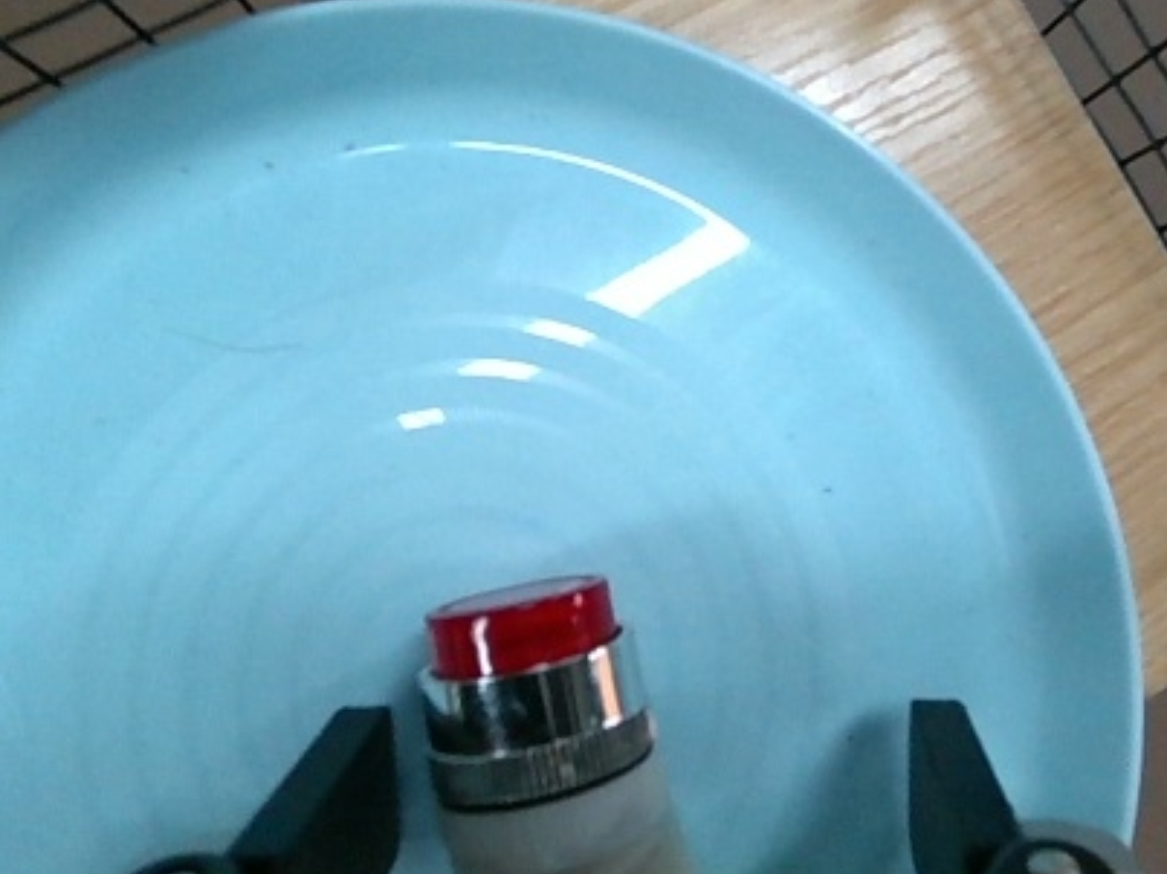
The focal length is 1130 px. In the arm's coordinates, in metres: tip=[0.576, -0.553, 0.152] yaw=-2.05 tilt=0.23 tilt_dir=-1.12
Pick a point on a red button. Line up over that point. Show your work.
Red button: pixel (537, 762)
Going straight down, the gripper lands at: (653, 749)
Offset right in the image ~ -0.016 m
Offset up in the image ~ 0.007 m
Image right, in the arm's axes = (cos(yaw), sin(yaw)) = (cos(-2.05), sin(-2.05)) = (-0.461, -0.887)
Image up, in the arm's axes = (-sin(yaw), cos(yaw)) = (0.887, -0.461)
Move = offset right * image right + offset up * image up = -0.016 * (-0.461, -0.887) + 0.007 * (0.887, -0.461) = (0.014, 0.011) m
Goal = tip + move = (0.576, -0.553) + (0.014, 0.011) = (0.590, -0.542) m
Length of the move = sqrt(0.014**2 + 0.011**2) = 0.018 m
Lined up before moving (within 0.02 m)? 0.018 < 0.02, so yes
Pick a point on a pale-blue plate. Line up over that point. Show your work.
Pale-blue plate: pixel (369, 345)
Going straight down, the gripper lands at: (653, 749)
Offset right in the image ~ -0.038 m
Offset up in the image ~ 0.059 m
Image right, in the arm's axes = (cos(yaw), sin(yaw)) = (cos(-2.05), sin(-2.05)) = (-0.461, -0.887)
Image up, in the arm's axes = (-sin(yaw), cos(yaw)) = (0.887, -0.461)
Move = offset right * image right + offset up * image up = -0.038 * (-0.461, -0.887) + 0.059 * (0.887, -0.461) = (0.070, 0.007) m
Goal = tip + move = (0.576, -0.553) + (0.070, 0.007) = (0.646, -0.546) m
Length of the move = sqrt(0.070**2 + 0.007**2) = 0.070 m
Lined up before moving (within 0.02 m)? 0.070 >= 0.02, so no
